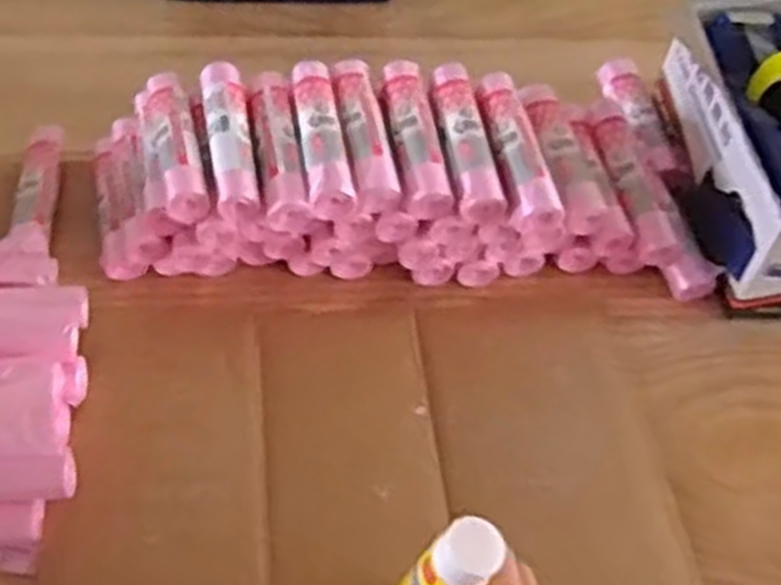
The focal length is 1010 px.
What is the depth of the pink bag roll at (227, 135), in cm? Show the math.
Edge pixels: (216, 61), (238, 230)
Actual size ≈ 11.4 cm
Size in the image = √((238 − 216)² + (230 − 61)²) = 170 px
Depth = focal length × actual size ÷ size in the image = 1010 × 11.4 ÷ 170 = 67.7 cm
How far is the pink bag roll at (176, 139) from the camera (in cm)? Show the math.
Edge pixels: (159, 73), (189, 227)
Actual size ≈ 10.4 cm
Size in the image = √((189 − 159)² + (227 − 73)²) = 157 px
Depth = focal length × actual size ÷ size in the image = 1010 × 10.4 ÷ 157 = 66.9 cm
